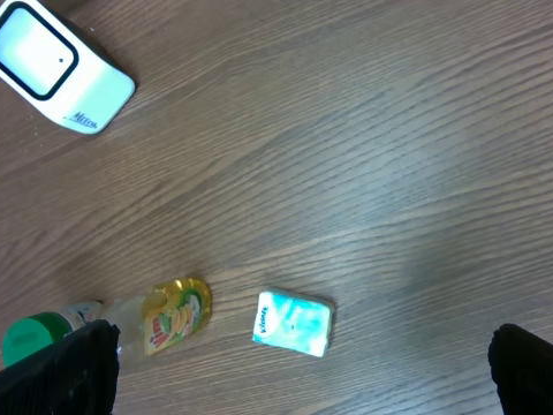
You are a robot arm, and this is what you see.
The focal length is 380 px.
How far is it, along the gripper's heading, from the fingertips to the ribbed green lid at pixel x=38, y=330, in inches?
8.2 in

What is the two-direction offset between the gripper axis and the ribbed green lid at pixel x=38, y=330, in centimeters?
left by 27.4 cm / down by 19.4 cm

